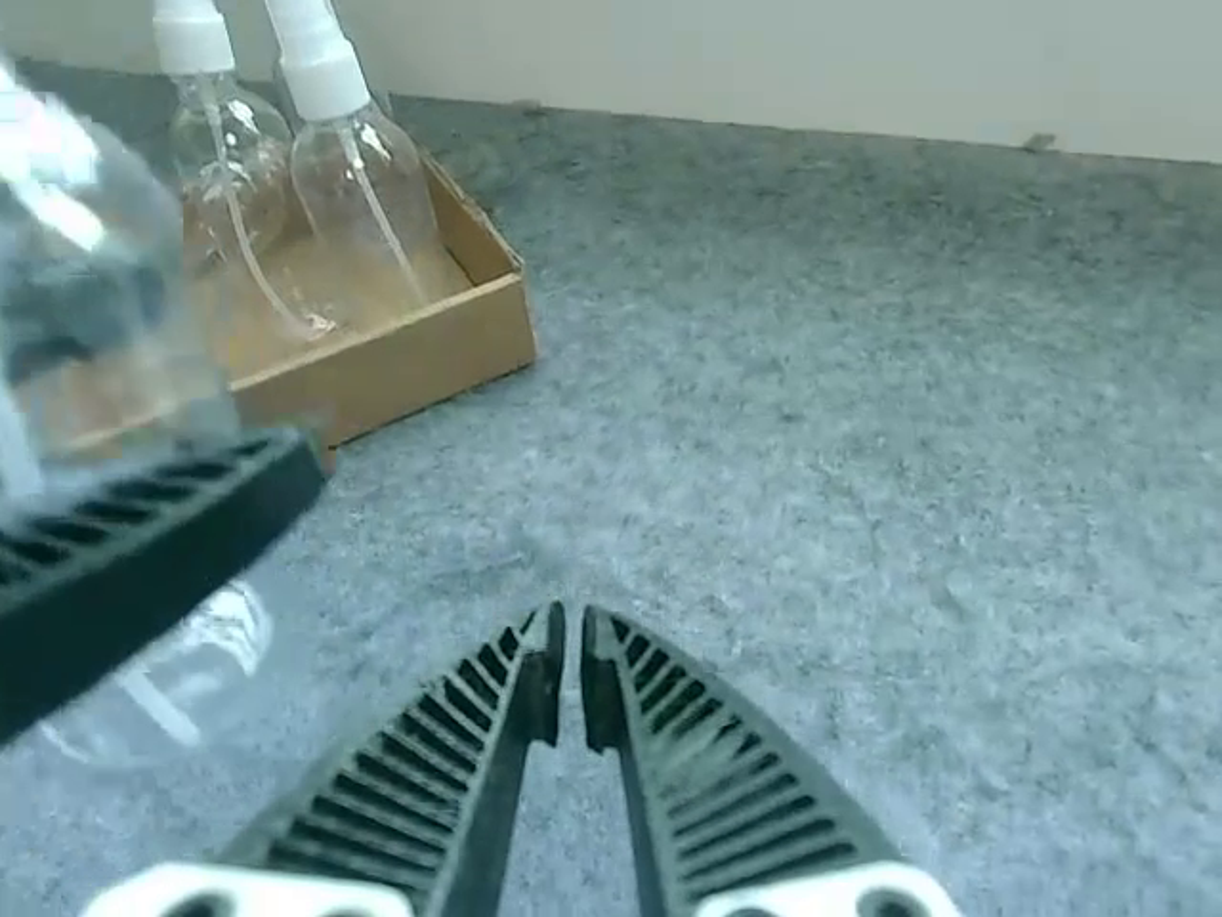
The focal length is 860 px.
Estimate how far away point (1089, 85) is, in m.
0.385
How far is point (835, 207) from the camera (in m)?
0.389
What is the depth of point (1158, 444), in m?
0.282
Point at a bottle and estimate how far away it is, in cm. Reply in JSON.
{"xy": [358, 170], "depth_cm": 27.8}
